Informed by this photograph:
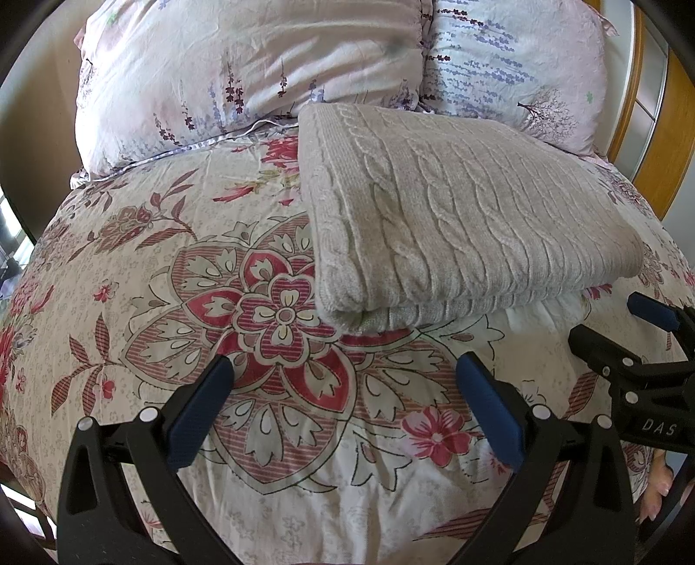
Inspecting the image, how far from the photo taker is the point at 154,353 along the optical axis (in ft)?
0.372

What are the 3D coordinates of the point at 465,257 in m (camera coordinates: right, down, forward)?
(0.051, -0.011, 0.105)

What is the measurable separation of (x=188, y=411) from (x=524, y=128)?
0.526m

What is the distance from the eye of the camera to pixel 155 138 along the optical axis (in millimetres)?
238

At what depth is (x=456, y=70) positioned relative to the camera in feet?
0.856

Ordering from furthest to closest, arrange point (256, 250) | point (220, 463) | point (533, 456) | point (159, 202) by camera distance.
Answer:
point (159, 202), point (256, 250), point (220, 463), point (533, 456)

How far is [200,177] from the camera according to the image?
0.226 meters

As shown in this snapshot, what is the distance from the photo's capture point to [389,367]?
11.2 cm

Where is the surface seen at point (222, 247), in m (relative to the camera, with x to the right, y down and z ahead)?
(-0.081, -0.023, 0.161)

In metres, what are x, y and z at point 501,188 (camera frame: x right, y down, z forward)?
(0.088, -0.054, 0.126)

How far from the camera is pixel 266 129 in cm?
28.4

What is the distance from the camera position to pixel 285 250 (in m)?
0.156

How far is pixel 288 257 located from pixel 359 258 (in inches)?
2.65

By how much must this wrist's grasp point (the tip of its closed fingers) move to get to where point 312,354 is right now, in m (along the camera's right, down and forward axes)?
(-0.014, -0.003, -0.015)

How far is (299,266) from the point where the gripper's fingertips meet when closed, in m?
0.054

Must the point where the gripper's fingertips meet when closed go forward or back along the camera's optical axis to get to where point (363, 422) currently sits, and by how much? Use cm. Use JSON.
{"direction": "back", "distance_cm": 3.4}

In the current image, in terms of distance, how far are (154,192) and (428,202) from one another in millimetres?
268

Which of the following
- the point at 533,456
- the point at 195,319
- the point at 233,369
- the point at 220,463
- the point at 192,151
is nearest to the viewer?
the point at 533,456

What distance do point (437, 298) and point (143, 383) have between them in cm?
15.1

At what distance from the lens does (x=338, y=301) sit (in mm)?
94

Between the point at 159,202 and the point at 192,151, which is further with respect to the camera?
the point at 192,151

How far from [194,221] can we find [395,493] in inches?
8.43

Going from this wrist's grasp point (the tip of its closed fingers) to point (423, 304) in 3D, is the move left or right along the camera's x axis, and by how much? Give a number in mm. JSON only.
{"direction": "right", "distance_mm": 33}

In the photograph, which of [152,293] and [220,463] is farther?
[152,293]

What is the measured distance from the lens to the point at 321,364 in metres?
0.113

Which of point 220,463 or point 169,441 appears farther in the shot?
point 220,463

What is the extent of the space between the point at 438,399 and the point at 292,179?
7.61 inches
